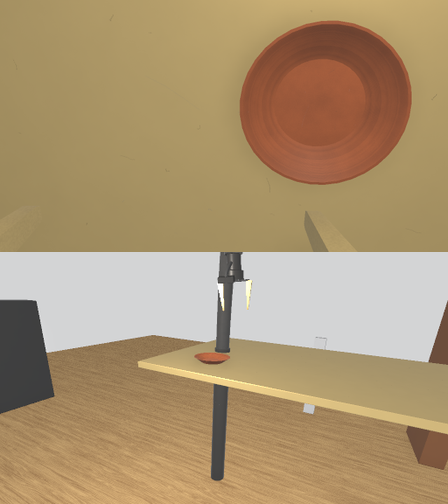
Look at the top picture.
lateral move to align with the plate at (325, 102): right by 13.1 cm
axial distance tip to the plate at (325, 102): 22.9 cm
